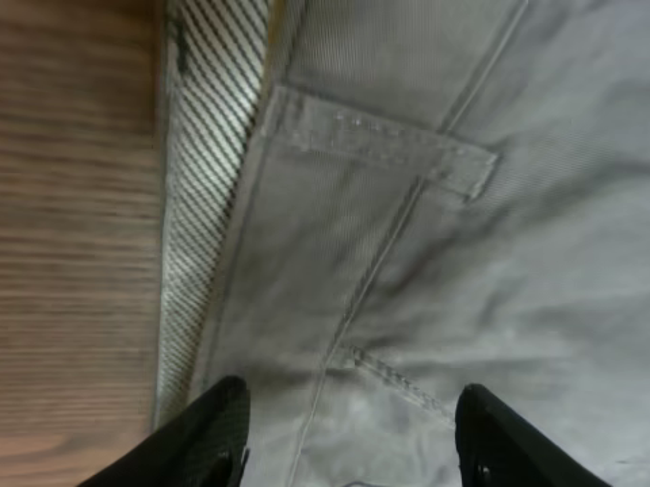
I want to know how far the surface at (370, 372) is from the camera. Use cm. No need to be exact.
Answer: 14 cm
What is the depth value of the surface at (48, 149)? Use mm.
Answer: 97 mm
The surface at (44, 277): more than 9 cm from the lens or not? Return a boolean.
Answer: true
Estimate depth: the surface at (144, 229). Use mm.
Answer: 111 mm
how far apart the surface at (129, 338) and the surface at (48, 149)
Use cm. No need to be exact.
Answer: 6 cm
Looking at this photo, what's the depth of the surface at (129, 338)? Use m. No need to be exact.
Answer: 0.13 m
